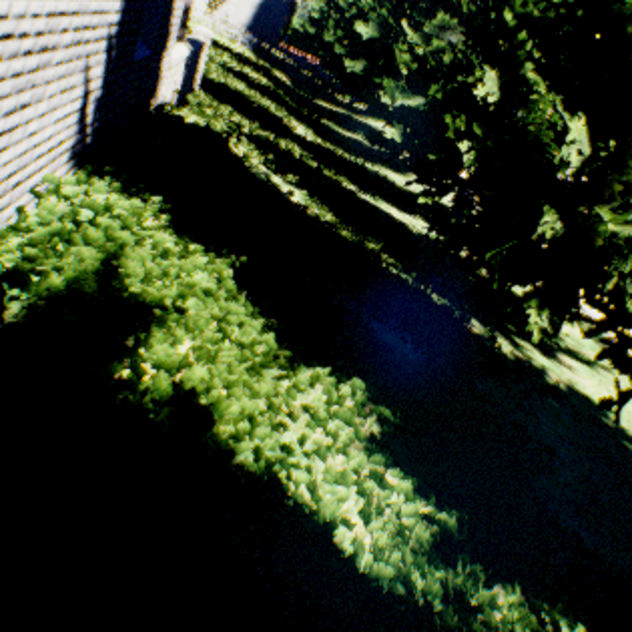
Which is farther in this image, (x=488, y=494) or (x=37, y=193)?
(x=488, y=494)

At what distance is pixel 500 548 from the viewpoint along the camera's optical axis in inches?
158

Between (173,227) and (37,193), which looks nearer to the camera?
(37,193)

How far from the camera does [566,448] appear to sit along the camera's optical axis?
5816 mm

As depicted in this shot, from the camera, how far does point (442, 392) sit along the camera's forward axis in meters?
5.56

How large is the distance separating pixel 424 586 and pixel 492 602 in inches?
16.3

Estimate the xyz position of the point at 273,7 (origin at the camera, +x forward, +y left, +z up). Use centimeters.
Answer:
(4142, 280, 2085)

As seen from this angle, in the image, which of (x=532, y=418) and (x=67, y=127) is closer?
(x=67, y=127)

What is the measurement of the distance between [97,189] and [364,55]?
64.3ft

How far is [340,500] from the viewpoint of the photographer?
12.1 feet

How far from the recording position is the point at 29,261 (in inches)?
143

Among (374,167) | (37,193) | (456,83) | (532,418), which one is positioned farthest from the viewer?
(374,167)

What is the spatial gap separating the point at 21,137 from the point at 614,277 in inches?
255

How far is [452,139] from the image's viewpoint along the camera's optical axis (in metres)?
13.2

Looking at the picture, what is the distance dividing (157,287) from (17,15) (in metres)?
1.71

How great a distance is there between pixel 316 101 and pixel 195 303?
85.7 feet

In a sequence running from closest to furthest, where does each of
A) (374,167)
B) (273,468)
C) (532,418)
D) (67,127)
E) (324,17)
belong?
(273,468) → (67,127) → (532,418) → (374,167) → (324,17)

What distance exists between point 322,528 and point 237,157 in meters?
6.58

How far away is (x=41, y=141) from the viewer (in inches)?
187

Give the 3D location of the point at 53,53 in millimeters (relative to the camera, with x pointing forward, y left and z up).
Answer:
(4346, 1733, 1772)

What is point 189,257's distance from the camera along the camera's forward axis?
15.8 ft

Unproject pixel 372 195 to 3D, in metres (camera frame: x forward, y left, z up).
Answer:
(14.06, -1.30, 2.71)

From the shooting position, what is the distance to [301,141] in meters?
17.3
